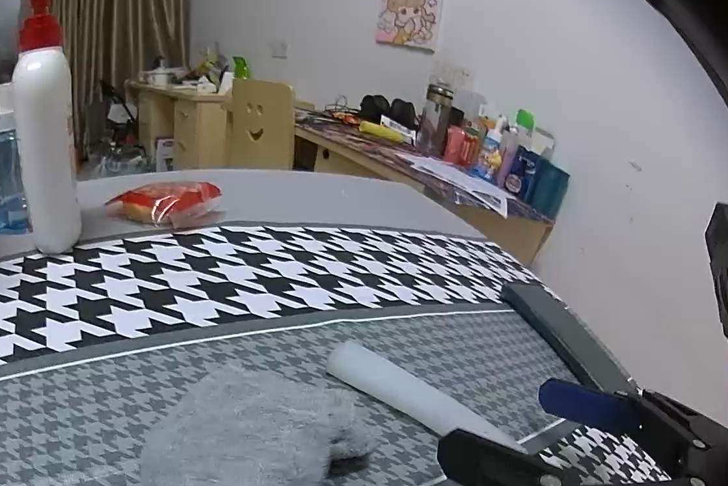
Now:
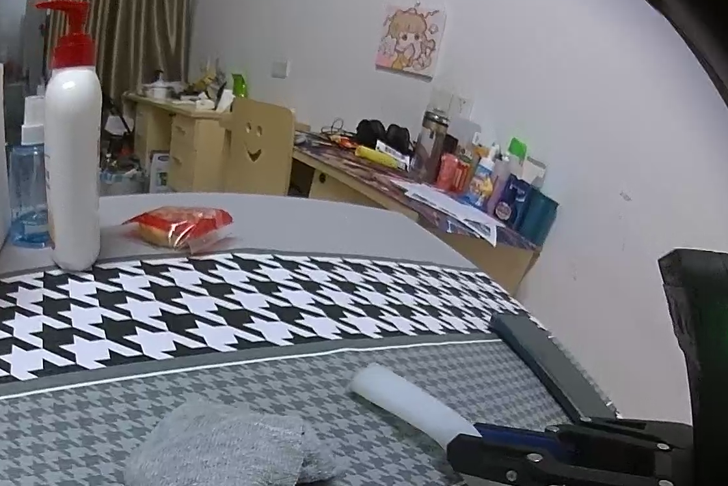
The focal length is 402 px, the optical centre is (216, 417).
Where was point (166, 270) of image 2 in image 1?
[149, 246]
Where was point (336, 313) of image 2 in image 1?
[331, 283]
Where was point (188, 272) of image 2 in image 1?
[171, 248]
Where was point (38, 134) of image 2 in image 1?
[10, 120]
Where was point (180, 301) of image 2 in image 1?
[160, 277]
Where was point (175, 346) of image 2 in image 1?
[150, 323]
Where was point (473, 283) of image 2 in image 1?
[483, 253]
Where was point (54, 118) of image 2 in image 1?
[22, 101]
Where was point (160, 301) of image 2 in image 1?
[139, 279]
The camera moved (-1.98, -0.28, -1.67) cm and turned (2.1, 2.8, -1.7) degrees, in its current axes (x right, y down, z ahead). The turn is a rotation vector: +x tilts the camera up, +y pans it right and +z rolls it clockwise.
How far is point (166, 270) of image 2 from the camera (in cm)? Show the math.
In image 1: (149, 246)
Lens distortion: too large to triangulate
Depth ≈ 27.1 cm
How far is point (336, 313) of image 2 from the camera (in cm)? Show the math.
In image 1: (331, 283)
Lens distortion: too large to triangulate
Depth ≈ 26.3 cm
